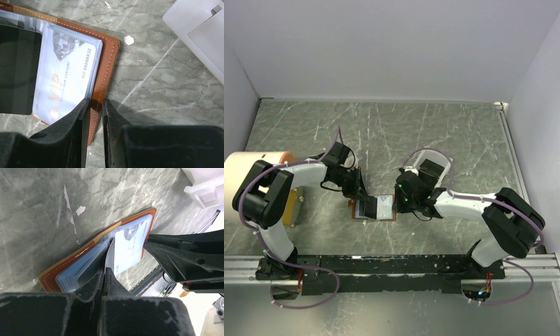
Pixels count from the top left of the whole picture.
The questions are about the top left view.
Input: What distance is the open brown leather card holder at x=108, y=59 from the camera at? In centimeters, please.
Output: 13.6 centimeters
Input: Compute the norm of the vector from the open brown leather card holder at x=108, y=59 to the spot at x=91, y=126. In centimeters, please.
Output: 6.3 centimeters
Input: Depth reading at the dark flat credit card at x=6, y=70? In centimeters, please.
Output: 15.2 centimeters
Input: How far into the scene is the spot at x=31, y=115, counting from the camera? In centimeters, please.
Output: 18.7 centimeters
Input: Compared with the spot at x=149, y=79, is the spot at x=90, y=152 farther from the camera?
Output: yes
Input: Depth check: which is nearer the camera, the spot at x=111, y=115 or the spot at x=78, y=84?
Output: the spot at x=111, y=115
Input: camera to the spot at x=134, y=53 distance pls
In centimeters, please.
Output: 13.5 centimeters
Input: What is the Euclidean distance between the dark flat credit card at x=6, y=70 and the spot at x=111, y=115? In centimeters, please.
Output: 10.9 centimeters
